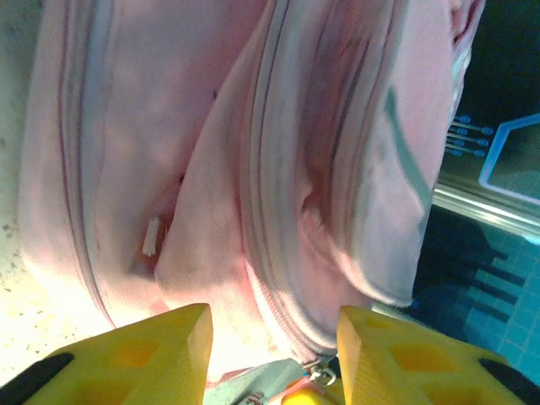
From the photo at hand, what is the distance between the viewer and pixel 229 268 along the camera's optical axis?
11.6 centimetres

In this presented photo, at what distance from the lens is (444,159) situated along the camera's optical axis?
2.343 ft

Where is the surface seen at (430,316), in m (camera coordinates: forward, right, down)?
(0.737, 0.364, 0.260)

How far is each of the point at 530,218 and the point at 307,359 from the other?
0.810 meters

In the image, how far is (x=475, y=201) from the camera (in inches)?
30.48

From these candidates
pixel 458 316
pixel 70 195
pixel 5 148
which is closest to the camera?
pixel 70 195

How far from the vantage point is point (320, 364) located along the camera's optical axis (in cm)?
13.5

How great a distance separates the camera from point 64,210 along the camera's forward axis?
0.366 feet

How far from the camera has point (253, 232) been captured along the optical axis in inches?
4.34

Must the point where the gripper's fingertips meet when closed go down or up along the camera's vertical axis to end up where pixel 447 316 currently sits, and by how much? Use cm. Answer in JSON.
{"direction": "down", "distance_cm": 22.1}

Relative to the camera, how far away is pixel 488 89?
1.635 feet

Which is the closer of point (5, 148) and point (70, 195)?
point (70, 195)

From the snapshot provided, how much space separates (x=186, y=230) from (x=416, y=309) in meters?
0.773

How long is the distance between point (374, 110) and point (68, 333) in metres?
0.207

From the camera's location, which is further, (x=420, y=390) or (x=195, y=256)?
(x=195, y=256)

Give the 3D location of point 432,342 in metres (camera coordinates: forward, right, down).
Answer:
(0.069, 0.034, 0.030)

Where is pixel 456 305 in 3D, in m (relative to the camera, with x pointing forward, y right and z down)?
(0.728, 0.418, 0.230)

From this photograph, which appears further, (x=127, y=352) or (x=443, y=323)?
(x=443, y=323)

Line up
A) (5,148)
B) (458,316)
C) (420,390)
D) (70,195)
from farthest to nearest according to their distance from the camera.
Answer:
(458,316)
(5,148)
(70,195)
(420,390)

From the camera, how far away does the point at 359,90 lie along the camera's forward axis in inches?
4.24

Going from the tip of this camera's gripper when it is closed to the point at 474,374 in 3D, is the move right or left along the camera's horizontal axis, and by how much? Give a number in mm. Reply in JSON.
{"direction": "right", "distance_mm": 35}

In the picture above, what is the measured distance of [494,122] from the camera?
550mm

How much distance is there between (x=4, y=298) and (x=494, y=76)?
1.972 feet

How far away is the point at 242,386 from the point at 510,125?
584 millimetres

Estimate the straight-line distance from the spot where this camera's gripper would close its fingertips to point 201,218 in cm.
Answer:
4.4

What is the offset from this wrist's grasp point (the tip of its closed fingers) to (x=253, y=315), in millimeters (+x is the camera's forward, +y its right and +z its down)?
(29, -7, 8)

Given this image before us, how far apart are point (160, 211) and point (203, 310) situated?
0.053 m
